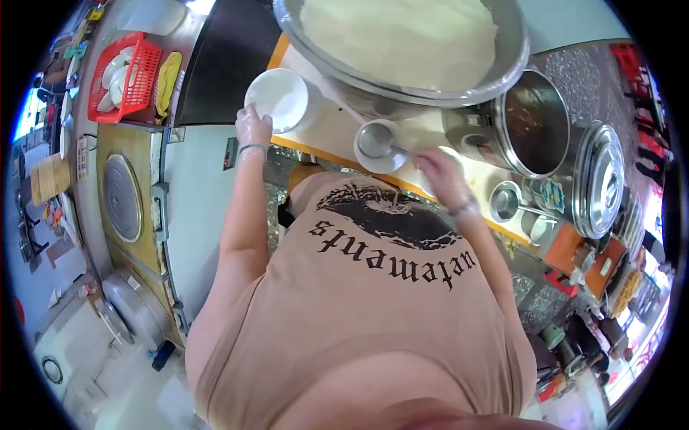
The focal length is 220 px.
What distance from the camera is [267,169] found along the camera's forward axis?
138.1 cm

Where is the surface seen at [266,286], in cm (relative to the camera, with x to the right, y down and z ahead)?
(-7.0, 6.2, 18.4)

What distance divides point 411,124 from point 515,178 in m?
0.485

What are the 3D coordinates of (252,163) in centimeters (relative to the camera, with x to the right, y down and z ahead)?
(-16.9, -10.3, 37.7)

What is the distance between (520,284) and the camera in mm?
1627

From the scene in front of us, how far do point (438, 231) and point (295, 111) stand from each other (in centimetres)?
44.3

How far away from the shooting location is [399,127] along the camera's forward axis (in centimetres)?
64.9

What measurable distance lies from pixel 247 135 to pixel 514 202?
0.980 metres

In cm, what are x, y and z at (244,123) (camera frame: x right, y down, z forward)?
(-20.7, -19.8, 39.3)

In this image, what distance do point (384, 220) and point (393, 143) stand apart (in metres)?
0.501

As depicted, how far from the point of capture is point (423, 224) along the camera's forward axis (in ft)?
0.833

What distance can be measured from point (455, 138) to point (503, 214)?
0.409 metres

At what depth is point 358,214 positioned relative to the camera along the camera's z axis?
0.811ft

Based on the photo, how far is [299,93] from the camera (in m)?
0.481

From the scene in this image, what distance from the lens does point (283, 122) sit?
0.512 meters

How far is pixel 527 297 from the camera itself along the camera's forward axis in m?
1.601

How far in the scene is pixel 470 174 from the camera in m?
0.724

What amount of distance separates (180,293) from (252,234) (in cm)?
95.6
